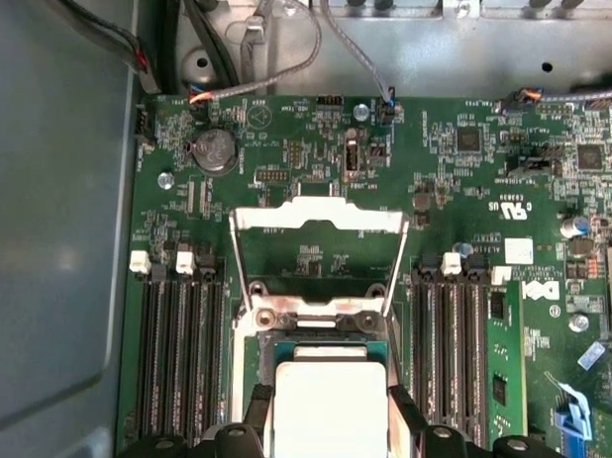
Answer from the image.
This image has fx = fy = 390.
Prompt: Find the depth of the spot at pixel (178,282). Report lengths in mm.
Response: That's 181 mm.

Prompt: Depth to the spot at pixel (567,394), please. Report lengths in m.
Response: 0.174 m from the camera.

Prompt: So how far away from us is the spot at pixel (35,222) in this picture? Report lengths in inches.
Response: 5.1 in.

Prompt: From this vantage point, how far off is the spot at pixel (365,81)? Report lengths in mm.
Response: Approximately 210 mm.

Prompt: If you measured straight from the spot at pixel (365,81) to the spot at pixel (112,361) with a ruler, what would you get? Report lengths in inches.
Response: About 7.4 in, straight-line.

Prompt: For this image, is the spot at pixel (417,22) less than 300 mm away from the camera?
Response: Yes

